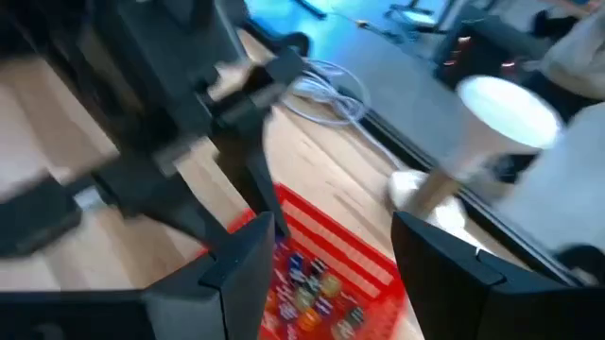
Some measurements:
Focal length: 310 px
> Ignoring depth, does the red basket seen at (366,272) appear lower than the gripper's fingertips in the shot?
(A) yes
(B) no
A
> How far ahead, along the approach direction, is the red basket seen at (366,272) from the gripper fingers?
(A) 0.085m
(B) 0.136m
B
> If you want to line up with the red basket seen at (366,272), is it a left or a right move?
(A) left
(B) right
B
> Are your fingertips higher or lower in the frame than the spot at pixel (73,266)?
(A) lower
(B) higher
B
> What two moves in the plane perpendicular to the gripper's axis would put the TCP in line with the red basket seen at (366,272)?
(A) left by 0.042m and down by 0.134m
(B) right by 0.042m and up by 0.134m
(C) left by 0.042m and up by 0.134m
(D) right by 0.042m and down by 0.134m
D
